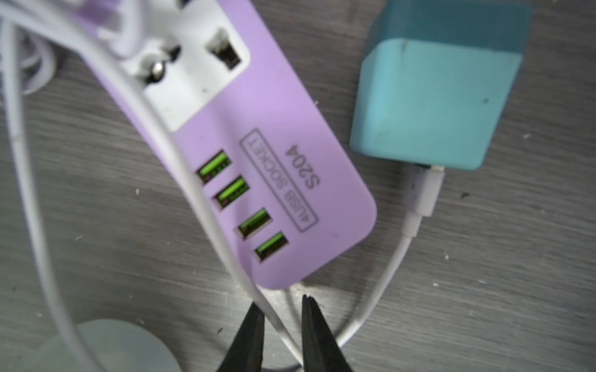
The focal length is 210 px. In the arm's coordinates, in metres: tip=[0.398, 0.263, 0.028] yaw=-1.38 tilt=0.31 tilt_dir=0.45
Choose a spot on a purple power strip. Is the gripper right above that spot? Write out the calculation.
Purple power strip: at (258, 161)
Going straight down, the gripper lands at: (290, 287)
Offset right in the picture: about -0.008 m
Offset up in the picture: about 0.063 m
Picture right, in the arm's axes = (cos(yaw), sin(yaw)) = (cos(-1.38), sin(-1.38)) = (0.190, -0.982)
Picture up, in the arm's axes = (-sin(yaw), cos(yaw)) = (0.982, 0.190)
Move = offset right * picture right + offset up * picture up = -0.008 * (0.190, -0.982) + 0.063 * (0.982, 0.190) = (0.060, 0.020) m
New position = tip + move = (0.398, 0.263) + (0.060, 0.020) = (0.458, 0.283) m
Length of the move = sqrt(0.060^2 + 0.020^2) = 0.063 m
Lined up (within 0.02 m)? 0.063 >= 0.02, so no
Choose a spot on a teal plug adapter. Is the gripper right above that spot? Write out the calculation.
Teal plug adapter: at (432, 106)
Going straight down, the gripper lands at: (290, 287)
Offset right in the picture: about 0.046 m
Offset up in the picture: about 0.079 m
Picture right, in the arm's axes = (cos(yaw), sin(yaw)) = (cos(-1.38), sin(-1.38)) = (0.190, -0.982)
Picture up, in the arm's axes = (-sin(yaw), cos(yaw)) = (0.982, 0.190)
Move = offset right * picture right + offset up * picture up = 0.046 * (0.190, -0.982) + 0.079 * (0.982, 0.190) = (0.086, -0.030) m
New position = tip + move = (0.398, 0.263) + (0.086, -0.030) = (0.484, 0.233) m
Length of the move = sqrt(0.086^2 + (-0.030)^2) = 0.091 m
Lined up (within 0.02 m)? 0.091 >= 0.02, so no
